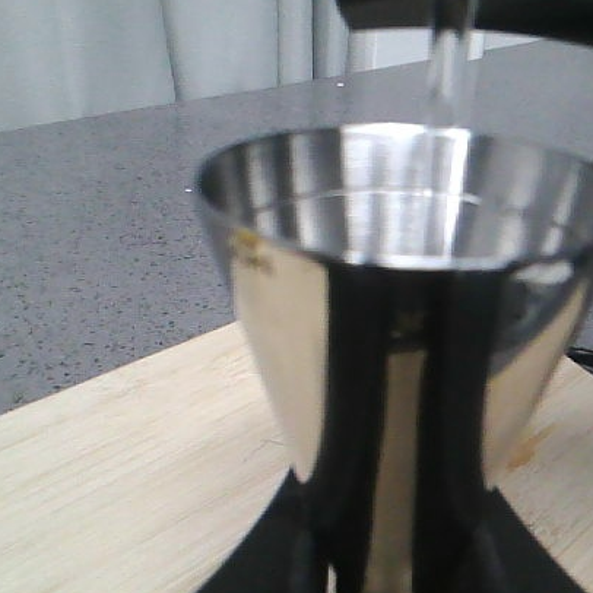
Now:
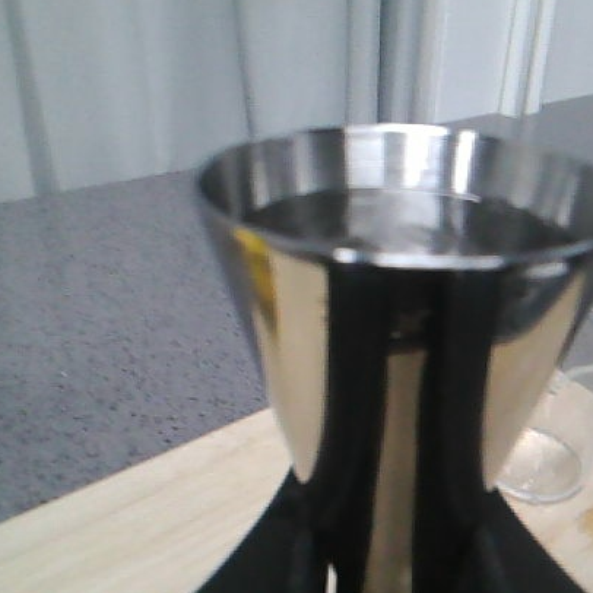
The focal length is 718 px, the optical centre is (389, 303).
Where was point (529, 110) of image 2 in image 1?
[471, 56]
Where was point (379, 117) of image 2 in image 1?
[313, 67]
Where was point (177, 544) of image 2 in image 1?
[49, 486]
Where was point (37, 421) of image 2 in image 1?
out of view
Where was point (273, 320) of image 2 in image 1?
moved
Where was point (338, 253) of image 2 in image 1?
moved
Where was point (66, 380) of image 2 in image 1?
out of view
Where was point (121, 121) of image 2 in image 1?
[30, 63]
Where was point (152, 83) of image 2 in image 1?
[61, 22]
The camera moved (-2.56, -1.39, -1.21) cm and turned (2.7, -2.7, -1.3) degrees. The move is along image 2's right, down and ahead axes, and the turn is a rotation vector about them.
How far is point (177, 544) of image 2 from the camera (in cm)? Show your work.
Same point in image 1: (49, 486)
Lens distortion: small
Corrected for the turn = (49, 486) rotated by (-2.7, 2.7, 1.3) degrees = (81, 511)
Shift in x = 81 - 177 = -96 px
Pixels from centre = 81 - 389 = -308 px
Depth = (focal length * move right - pixels from centre * move ahead) / shift = (718 * (-2.56) - (-308) * (-1.21)) / (-96) = (-1838.08 - 372.68) / (-96) = -2210.76 / (-96) = 23.0 cm
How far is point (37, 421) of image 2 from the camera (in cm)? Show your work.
Same point in image 1: out of view, so can't triangulate
Depth by eye ≈ 30.9 cm
